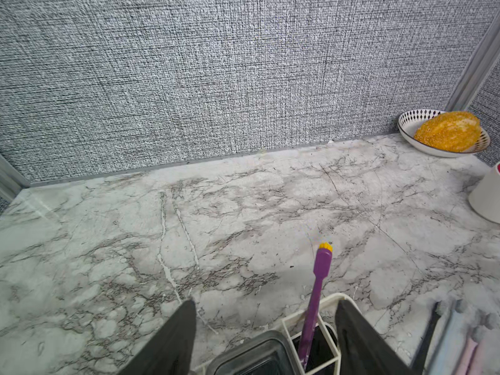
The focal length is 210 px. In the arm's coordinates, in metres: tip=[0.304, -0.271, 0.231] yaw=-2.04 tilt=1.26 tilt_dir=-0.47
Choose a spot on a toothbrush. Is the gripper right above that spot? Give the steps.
Toothbrush: at (313, 308)
Where the gripper would land: (261, 360)
Gap right in the picture ≈ 0.047 m
Gap up in the picture ≈ 0.032 m
Picture right, in the arm's axes = (cos(yaw), sin(yaw)) = (cos(-2.04), sin(-2.04)) = (-0.452, -0.892)
Picture up, in the arm's axes = (-sin(yaw), cos(yaw)) = (0.892, -0.452)
Move = gap right * picture right + gap up * picture up = 0.047 * (-0.452, -0.892) + 0.032 * (0.892, -0.452) = (0.007, -0.056) m
Target = tip + move = (0.304, -0.271) + (0.007, -0.056) = (0.311, -0.327) m
Distance to move = sqrt(0.007^2 + (-0.056)^2) = 0.056 m
Lined up (within 0.02 m)? 0.056 >= 0.02, so no
